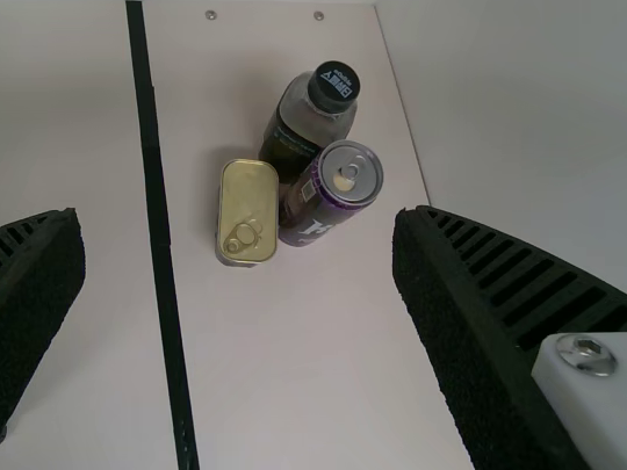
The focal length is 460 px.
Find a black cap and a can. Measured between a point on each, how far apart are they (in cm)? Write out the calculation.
Black cap: at (333, 87), depth: about 35.9 cm
Can: at (341, 182), depth: about 35.2 cm
Offset across the image: about 7.5 cm
Depth offset = 35.9 - 35.2 = 0.7 cm
Distance = sqrt(offset across the image^2 + depth offset^2) = sqrt(7.5^2 + 0.7^2) = 7.5 cm
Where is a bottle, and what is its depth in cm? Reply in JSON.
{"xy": [312, 116], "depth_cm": 38.1}
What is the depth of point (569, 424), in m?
0.055
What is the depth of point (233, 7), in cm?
56.2
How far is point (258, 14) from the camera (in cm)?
56.8
